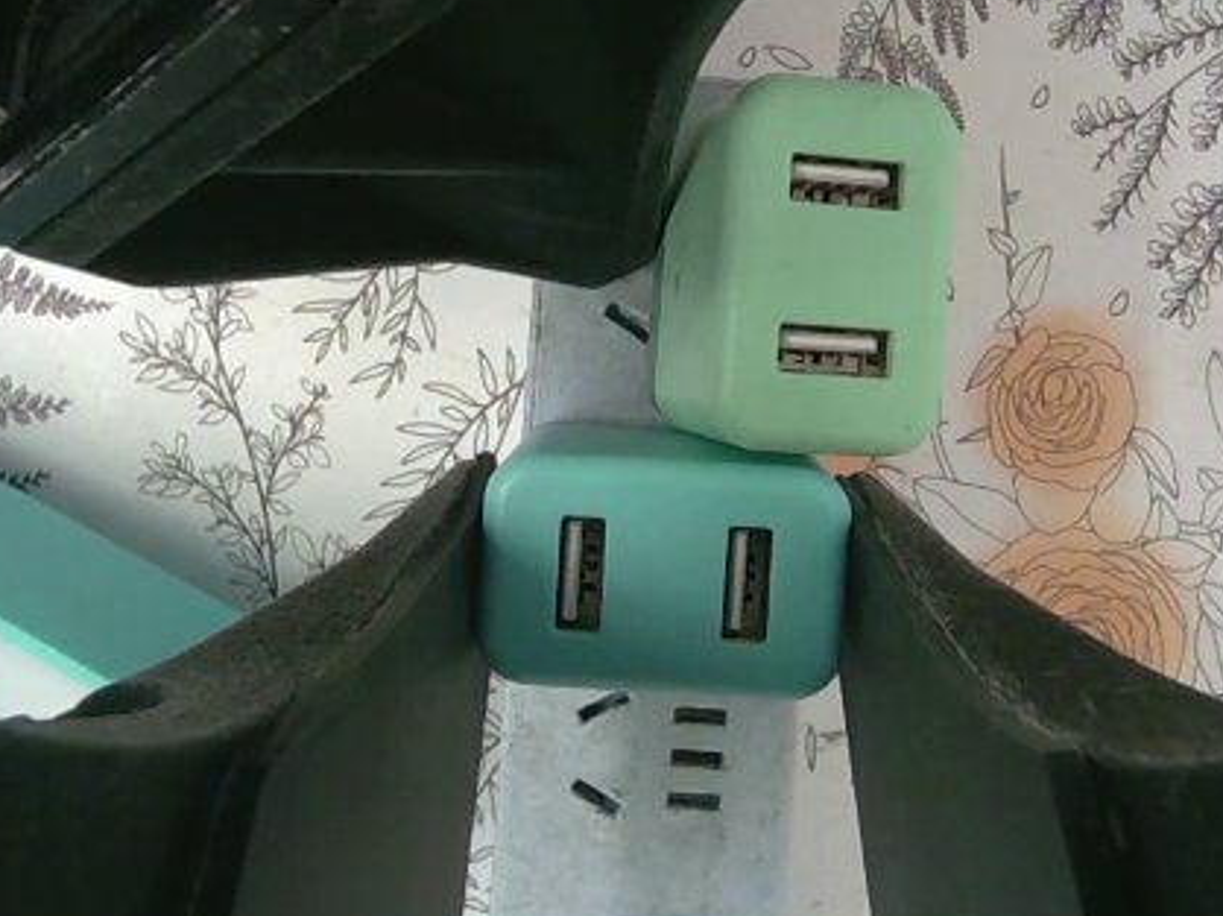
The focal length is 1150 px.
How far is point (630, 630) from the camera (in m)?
0.123
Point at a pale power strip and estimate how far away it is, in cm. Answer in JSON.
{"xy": [750, 882], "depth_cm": 16.8}
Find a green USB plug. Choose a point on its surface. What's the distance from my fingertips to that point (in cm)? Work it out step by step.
Where the fingertips would meet: at (668, 494), depth ≈ 14.9 cm
Green USB plug: at (800, 264), depth ≈ 12.1 cm
Forward = object depth - fingertip depth = 12.1 - 14.9 = -2.8 cm
Right of the fingertips ≈ 1.4 cm
Down from the fingertips ≈ -2.8 cm
Total distance = √(forward² + right² + down²) = √((-2.8)² + 1.4² + (-2.8)²) = 4.2 cm
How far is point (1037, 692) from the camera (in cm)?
7.7
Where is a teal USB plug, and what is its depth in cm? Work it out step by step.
Pixel: (668, 586)
Edge pixels: (484, 551), (847, 569)
Size in pixels = √((847 - 484)² + (569 - 551)²) = 363 px
True size ≈ 3.9 cm
Depth = focal length × true size / size in pixels = 1150 × 3.9 / 363 = 12.4 cm
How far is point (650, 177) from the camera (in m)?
0.132
